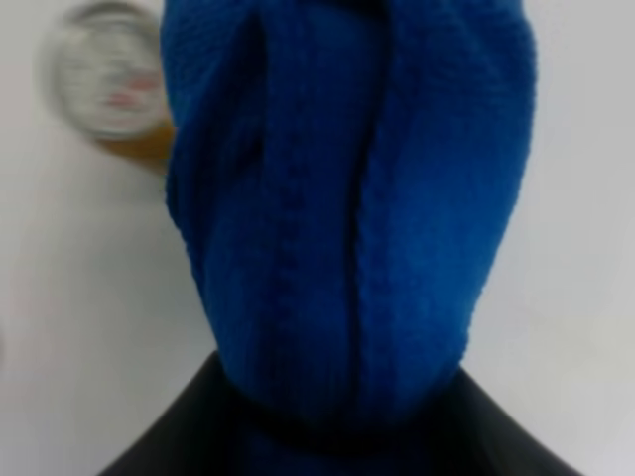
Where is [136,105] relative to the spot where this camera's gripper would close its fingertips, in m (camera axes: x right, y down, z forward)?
(-0.080, -0.088, 0.132)

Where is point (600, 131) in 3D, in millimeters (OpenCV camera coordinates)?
(145, -56, 307)

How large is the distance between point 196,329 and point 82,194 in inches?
4.12

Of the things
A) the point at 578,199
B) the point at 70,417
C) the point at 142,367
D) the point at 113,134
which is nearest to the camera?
the point at 70,417

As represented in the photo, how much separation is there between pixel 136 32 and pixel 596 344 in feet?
0.850

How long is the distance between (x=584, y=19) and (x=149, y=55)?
221 mm

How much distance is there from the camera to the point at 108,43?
10.07 inches

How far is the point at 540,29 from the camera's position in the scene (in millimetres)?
316

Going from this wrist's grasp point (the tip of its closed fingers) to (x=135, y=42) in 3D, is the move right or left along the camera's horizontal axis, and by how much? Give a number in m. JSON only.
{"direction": "left", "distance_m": 0.080}

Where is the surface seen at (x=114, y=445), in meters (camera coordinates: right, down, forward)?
(-0.038, 0.038, 0.113)

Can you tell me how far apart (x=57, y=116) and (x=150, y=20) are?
13.3 centimetres

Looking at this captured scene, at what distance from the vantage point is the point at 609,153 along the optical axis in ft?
1.002

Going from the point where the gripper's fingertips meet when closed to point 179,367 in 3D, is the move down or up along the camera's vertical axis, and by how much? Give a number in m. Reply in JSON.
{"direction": "down", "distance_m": 0.039}

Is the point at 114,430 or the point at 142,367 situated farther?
the point at 142,367

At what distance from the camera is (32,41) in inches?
14.31

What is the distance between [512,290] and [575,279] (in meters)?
0.031

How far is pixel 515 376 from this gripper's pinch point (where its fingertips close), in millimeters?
210

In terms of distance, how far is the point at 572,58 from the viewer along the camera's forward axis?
0.312 meters

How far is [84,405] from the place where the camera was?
0.100 metres

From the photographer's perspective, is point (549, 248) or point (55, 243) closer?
point (549, 248)

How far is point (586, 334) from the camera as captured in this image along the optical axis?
299mm

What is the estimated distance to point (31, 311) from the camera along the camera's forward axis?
35.0 centimetres

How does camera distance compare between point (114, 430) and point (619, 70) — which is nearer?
point (114, 430)

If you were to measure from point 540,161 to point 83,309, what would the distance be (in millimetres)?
263

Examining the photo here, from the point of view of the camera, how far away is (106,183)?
349 millimetres

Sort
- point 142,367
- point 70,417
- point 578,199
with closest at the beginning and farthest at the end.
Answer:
point 70,417 → point 578,199 → point 142,367

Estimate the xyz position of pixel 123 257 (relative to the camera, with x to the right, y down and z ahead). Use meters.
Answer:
(-0.110, 0.009, 0.344)
